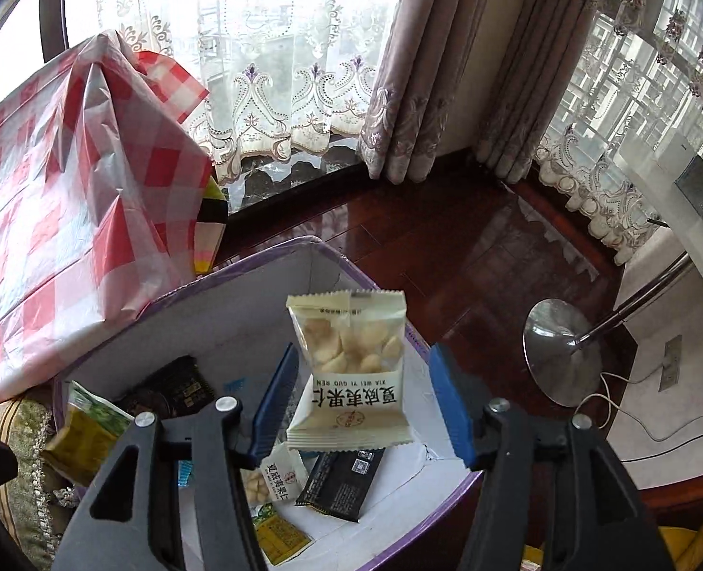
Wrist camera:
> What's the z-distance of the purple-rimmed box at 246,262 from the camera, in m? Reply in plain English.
The purple-rimmed box at 246,262 has a depth from the camera of 0.233 metres.
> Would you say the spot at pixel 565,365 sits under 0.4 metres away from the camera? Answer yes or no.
no
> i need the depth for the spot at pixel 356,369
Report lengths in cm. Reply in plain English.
The distance between the lens and the spot at pixel 356,369 is 11.1 centimetres.
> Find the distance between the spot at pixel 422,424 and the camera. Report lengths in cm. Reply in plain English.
Looking through the camera, the spot at pixel 422,424 is about 26.1 centimetres away.
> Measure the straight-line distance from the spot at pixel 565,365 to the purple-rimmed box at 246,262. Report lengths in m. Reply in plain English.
The vector from the spot at pixel 565,365 to the purple-rimmed box at 246,262 has a length of 1.061 metres.
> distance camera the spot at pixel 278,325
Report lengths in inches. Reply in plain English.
The spot at pixel 278,325 appears at a camera distance of 12.7 inches.
